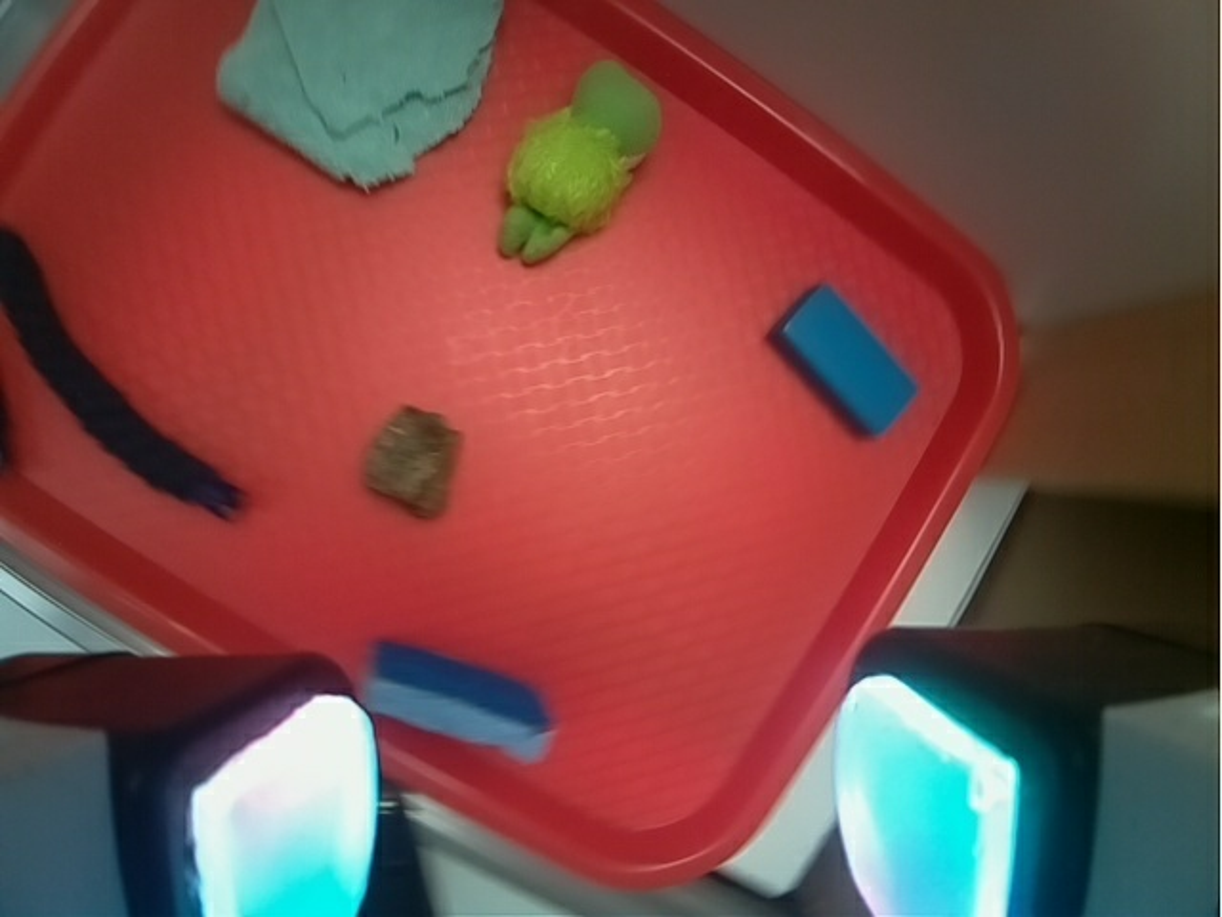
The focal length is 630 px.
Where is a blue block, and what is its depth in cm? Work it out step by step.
Pixel: (844, 360)
Endpoints: (793, 306), (898, 418)
Size in the image = √((898 - 793)² + (418 - 306)²) = 154 px
Actual size ≈ 6.7 cm
Distance = focal length × actual size / size in the image = 630 × 6.7 / 154 = 27.4 cm
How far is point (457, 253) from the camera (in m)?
0.255
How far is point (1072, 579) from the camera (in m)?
0.251
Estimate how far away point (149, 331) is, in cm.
23.9
